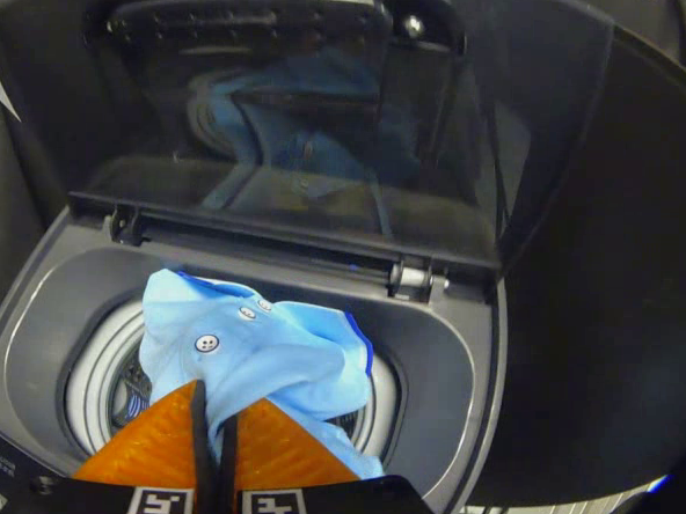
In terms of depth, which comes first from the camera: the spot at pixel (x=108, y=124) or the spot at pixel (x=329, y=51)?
the spot at pixel (x=329, y=51)
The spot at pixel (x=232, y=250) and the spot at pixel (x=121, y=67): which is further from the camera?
the spot at pixel (x=232, y=250)
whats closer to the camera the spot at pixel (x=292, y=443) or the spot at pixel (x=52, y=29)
the spot at pixel (x=292, y=443)
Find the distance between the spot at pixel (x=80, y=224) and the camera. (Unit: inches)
9.8 inches
